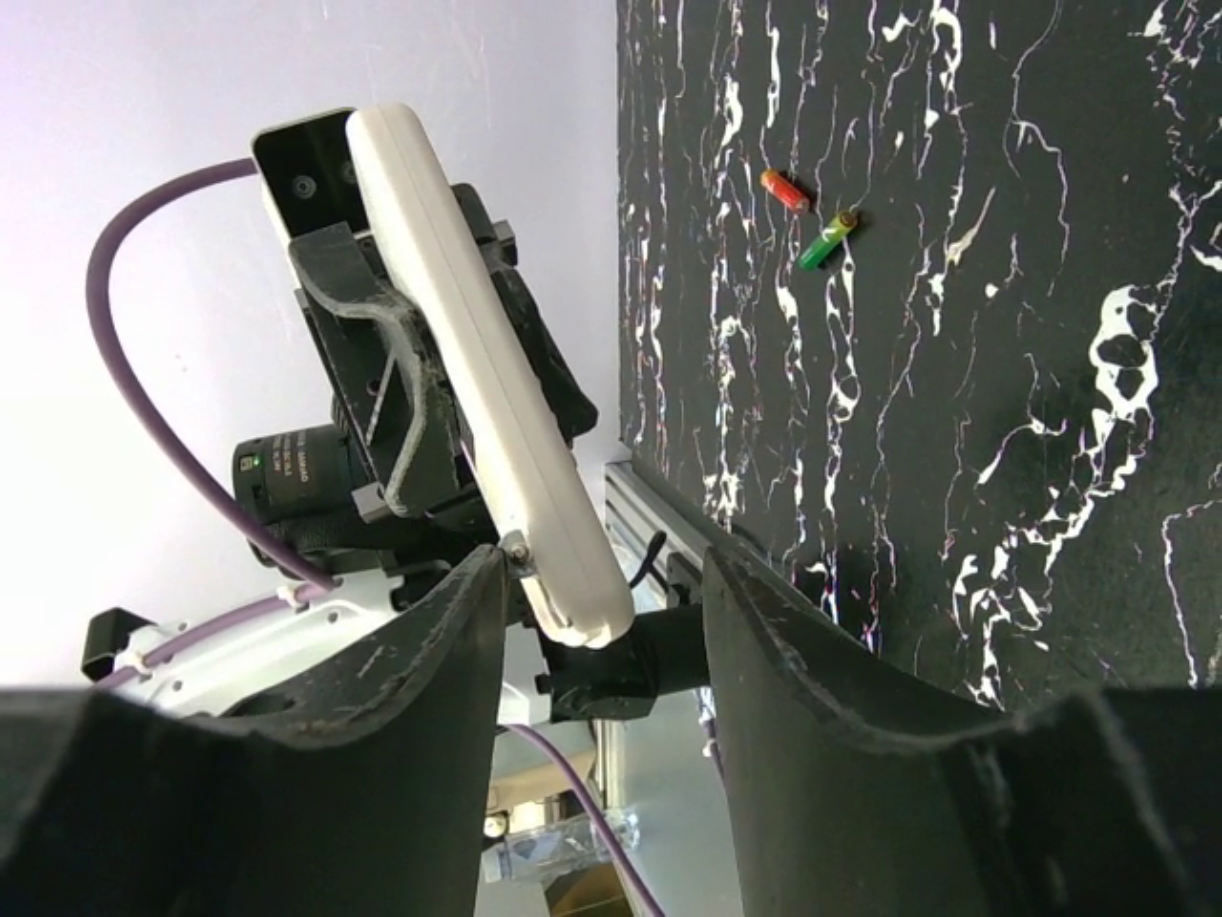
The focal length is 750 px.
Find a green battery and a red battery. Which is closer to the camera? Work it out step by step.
Green battery: at (842, 224), depth ≈ 37.4 cm
Red battery: at (787, 191), depth ≈ 41.8 cm
Compare the depths: 37.4 < 41.8
Closer: green battery
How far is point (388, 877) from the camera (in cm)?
7.2
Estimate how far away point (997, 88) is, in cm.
28.4
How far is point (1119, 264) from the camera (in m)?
0.245
